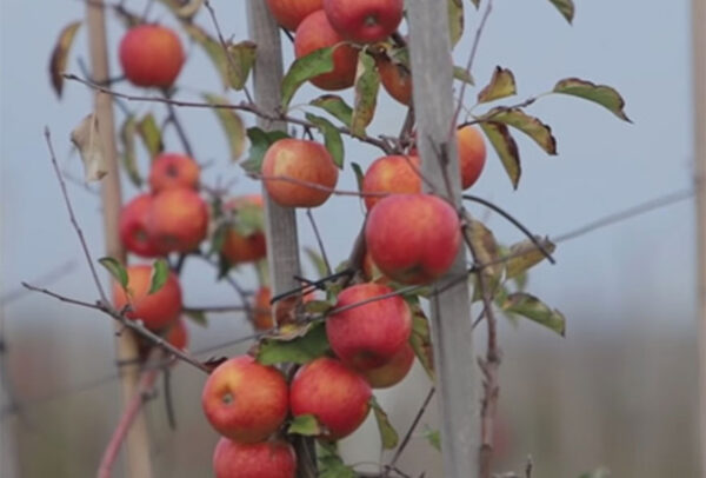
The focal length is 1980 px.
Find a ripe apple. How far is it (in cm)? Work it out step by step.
Position in the image: (413, 237)
Edges: (365, 227), (459, 246)
Size in pixels = √((459 − 365)² + (246 − 227)²) = 96 px
Real size ≈ 7.4 cm
Distance from the camera = focal length × real size / size in pixels = 1980 × 7.4 / 96 = 152.6 cm
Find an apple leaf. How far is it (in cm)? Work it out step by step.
Position in the image: (365, 93)
Edges: (359, 137), (368, 54)
Size in pixels = √((368 − 359)² + (137 − 54)²) = 83 px
Real size ≈ 7.0 cm
Distance from the camera = focal length × real size / size in pixels = 1980 × 7.0 / 83 = 167.0 cm
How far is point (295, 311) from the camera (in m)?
1.76
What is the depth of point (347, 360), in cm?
168.9
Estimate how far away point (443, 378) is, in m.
1.58
